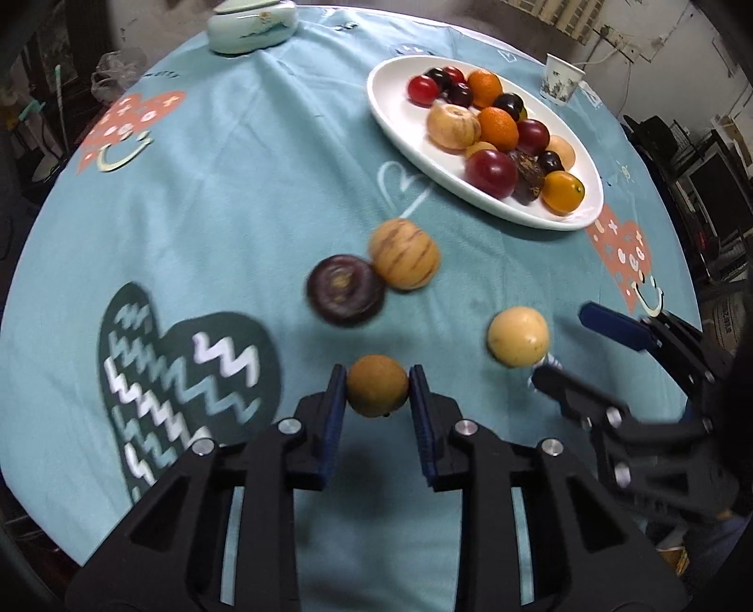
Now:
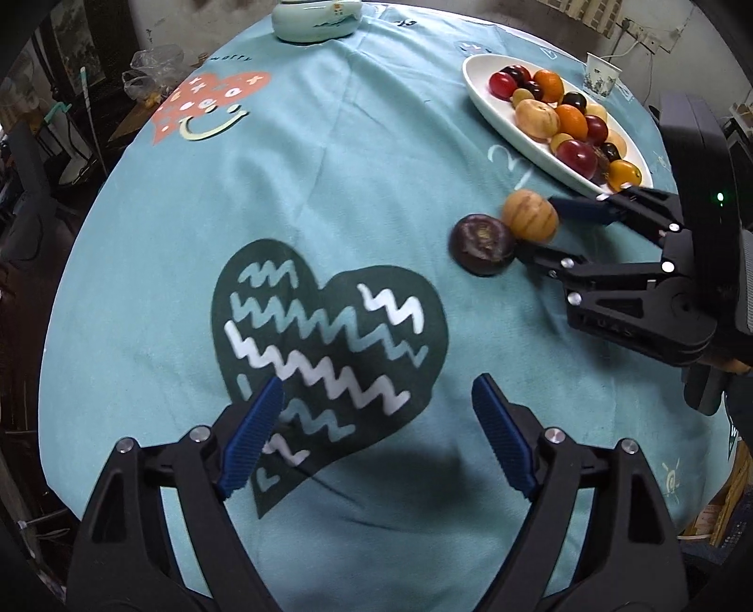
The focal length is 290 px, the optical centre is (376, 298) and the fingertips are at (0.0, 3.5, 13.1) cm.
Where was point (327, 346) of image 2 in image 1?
[165, 393]
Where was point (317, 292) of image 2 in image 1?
[159, 341]
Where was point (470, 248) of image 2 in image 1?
[323, 296]
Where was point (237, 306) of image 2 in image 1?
[114, 345]
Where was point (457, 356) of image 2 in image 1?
[288, 413]
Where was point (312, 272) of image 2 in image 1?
[158, 320]
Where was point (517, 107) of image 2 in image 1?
[429, 114]
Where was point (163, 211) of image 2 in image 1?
[73, 247]
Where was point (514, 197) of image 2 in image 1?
[380, 231]
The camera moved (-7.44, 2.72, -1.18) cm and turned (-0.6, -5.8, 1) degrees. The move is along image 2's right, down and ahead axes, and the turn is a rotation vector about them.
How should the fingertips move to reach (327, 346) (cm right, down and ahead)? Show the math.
Match in image 1: (165, 393)
Lens distortion: too large to triangulate
Depth ≈ 14.4 cm
Right of the camera = (x - centre x) × depth / focal length = (327 - 376) × 14.4 / 290 = -2.4 cm
Down from the camera = (y - centre y) × depth / focal length = (346 - 298) × 14.4 / 290 = 2.4 cm
Offset = (right, down, depth) - fingertips = (-2.4, 2.4, 14.4) - (0.0, 3.5, 13.1) = (-2.4, -1.1, 1.3) cm
Would the fingertips close on that exact spot? no
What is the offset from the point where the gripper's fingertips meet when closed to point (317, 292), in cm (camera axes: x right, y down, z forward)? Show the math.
Match in image 1: (159, 341)
Lens distortion: too large to triangulate
Depth ≈ 15.0 cm
Right of the camera = (x - centre x) × depth / focal length = (317 - 376) × 15.0 / 290 = -3.1 cm
Down from the camera = (y - centre y) × depth / focal length = (292 - 298) × 15.0 / 290 = -0.3 cm
Offset = (right, down, depth) - fingertips = (-3.1, -0.3, 15.0) - (0.0, 3.5, 13.1) = (-3.1, -3.8, 1.9) cm
Would the fingertips close on that exact spot? no
